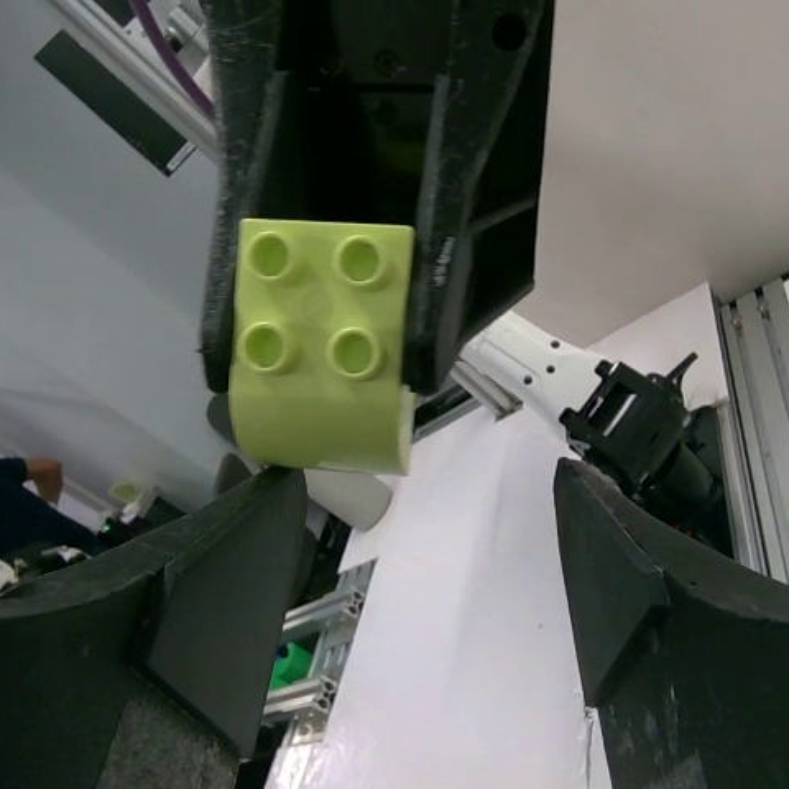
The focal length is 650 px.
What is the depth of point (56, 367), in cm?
253.7
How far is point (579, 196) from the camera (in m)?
0.697
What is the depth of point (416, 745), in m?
0.599
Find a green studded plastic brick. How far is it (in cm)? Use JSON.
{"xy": [319, 398], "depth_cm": 11.6}
